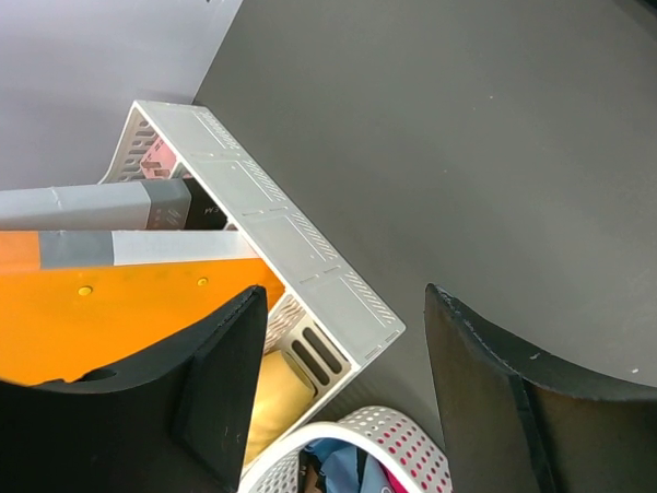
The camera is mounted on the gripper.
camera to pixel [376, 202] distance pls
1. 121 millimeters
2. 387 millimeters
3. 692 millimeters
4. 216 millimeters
2

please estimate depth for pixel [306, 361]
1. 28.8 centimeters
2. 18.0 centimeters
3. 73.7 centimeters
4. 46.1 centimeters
4

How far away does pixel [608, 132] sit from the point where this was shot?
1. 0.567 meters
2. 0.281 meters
2

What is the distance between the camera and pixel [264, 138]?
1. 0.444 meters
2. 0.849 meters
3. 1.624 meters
1

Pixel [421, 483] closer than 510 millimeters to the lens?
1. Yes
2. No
1

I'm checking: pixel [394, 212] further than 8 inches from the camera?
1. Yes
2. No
1

